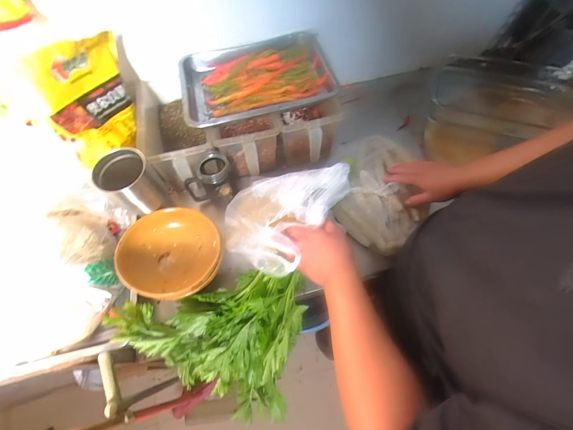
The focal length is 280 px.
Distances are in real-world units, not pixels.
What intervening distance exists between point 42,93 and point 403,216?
0.752 m

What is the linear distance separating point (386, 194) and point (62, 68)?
68.6cm

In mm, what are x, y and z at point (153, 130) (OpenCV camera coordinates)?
(-325, -205, 681)

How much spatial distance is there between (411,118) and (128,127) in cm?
76.6

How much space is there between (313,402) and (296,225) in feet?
3.610

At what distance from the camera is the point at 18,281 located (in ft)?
1.840

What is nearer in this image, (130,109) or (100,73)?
(100,73)

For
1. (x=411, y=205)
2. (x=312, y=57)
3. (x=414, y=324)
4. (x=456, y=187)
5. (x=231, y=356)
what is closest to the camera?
(x=414, y=324)

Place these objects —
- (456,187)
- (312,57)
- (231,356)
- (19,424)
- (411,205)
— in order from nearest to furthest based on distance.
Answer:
(231,356) → (456,187) → (411,205) → (312,57) → (19,424)

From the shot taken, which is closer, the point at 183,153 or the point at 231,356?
the point at 231,356

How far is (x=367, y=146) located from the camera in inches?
29.21

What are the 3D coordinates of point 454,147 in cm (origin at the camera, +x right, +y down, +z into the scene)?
(47.0, -19.0, 78.1)

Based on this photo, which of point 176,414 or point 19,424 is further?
point 19,424

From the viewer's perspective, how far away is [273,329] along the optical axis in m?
0.557

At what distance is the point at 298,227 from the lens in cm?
49.2

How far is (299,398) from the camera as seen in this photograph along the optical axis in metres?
1.232

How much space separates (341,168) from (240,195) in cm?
21.6

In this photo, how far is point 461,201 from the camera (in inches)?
13.78

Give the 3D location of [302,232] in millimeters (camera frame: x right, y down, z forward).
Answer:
(28, 29, 466)

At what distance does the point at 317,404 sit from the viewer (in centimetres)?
123.1

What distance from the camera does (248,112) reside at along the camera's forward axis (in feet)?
1.936

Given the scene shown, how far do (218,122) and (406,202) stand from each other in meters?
0.447

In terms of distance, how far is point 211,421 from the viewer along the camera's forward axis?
1.206 m
